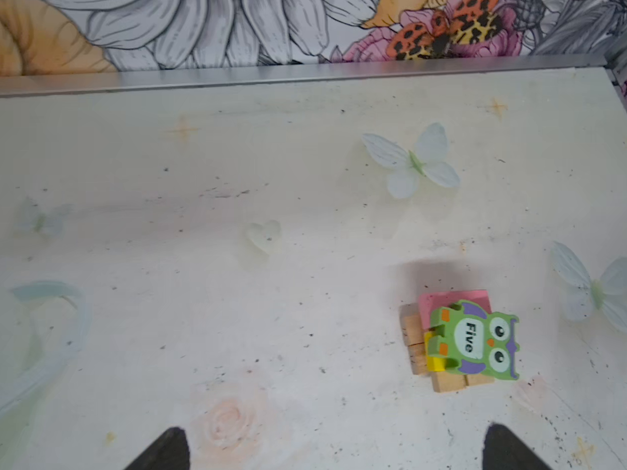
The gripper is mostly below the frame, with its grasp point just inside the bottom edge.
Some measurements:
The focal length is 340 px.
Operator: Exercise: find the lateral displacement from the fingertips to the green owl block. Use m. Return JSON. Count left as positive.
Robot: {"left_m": -0.109}
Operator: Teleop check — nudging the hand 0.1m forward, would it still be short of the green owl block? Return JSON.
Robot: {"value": true}
